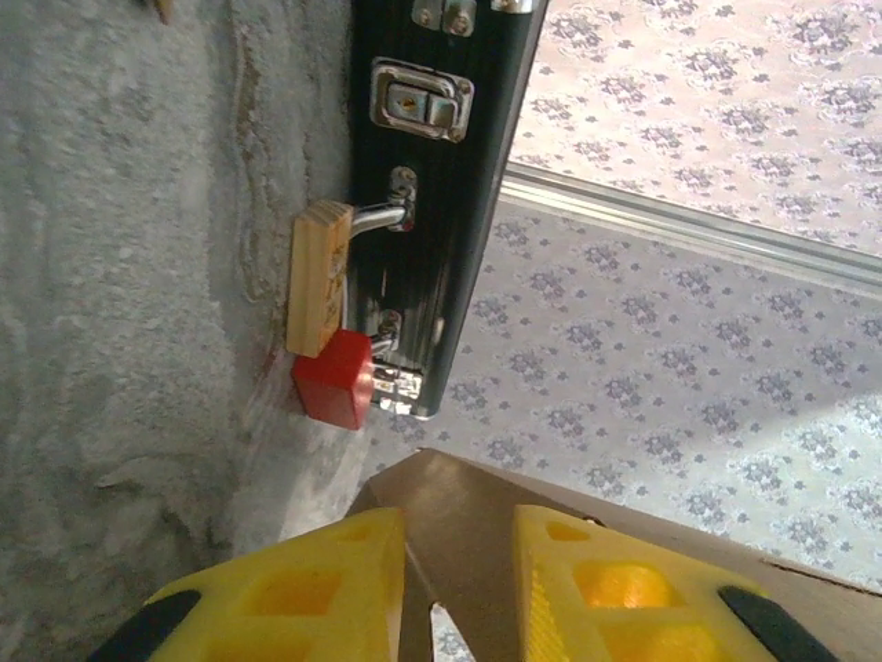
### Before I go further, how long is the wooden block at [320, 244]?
I make the wooden block at [320, 244] about 65 millimetres.

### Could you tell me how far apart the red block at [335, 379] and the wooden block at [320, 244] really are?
I get 71 millimetres.

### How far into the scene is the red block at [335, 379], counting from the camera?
Roughly 250 millimetres.

